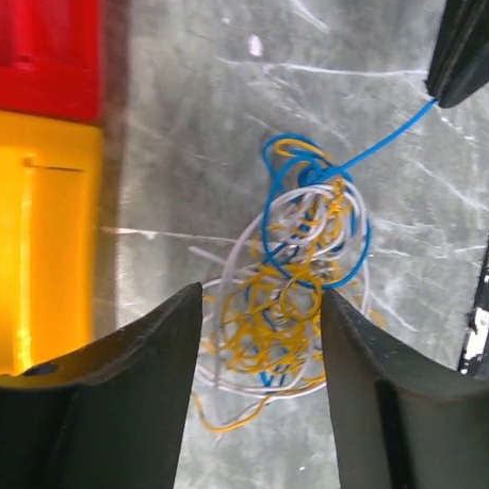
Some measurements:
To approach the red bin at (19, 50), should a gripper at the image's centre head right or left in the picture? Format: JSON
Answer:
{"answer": "left"}
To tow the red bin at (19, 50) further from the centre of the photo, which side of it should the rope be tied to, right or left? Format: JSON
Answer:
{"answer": "left"}
